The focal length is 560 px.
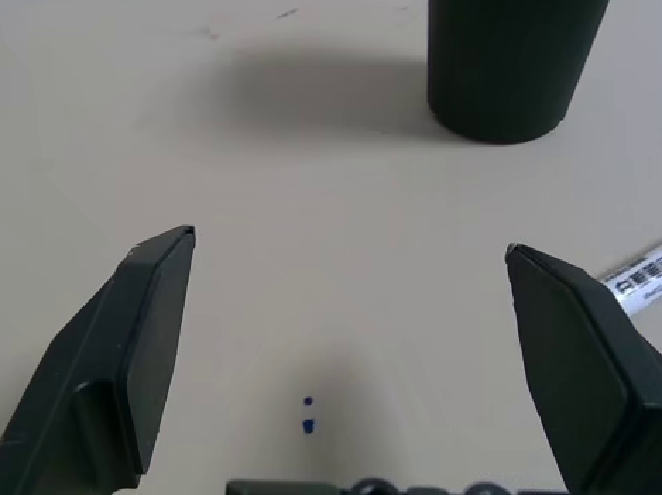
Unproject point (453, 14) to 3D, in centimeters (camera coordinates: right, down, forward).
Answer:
(4.3, -8.2, 19.5)

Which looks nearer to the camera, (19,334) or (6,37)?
(19,334)

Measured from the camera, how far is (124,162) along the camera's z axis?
0.870 ft

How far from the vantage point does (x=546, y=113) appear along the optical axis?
0.753 feet

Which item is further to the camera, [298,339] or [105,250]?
[105,250]

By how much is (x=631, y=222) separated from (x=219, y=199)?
0.17 meters

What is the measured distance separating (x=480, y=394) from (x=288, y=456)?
6.1 centimetres

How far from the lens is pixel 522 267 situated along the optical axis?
0.12 m

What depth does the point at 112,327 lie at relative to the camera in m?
0.09

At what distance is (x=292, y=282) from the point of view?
0.21 metres

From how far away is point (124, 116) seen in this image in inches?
11.46

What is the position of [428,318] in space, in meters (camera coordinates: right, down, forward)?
(0.033, 0.024, 0.194)

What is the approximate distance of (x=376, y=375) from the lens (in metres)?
0.18

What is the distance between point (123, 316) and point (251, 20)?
0.992 feet

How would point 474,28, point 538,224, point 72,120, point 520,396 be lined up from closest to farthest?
point 520,396
point 474,28
point 538,224
point 72,120

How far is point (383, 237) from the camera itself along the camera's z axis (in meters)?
0.22

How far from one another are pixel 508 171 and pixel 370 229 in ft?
0.21

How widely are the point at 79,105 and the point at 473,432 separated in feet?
0.87

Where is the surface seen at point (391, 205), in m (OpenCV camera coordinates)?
(0.025, -0.017, 0.230)

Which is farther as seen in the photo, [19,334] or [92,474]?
[19,334]

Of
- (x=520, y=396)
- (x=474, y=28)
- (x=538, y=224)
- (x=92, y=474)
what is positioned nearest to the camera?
(x=92, y=474)

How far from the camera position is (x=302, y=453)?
0.17m

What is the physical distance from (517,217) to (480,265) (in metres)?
0.03
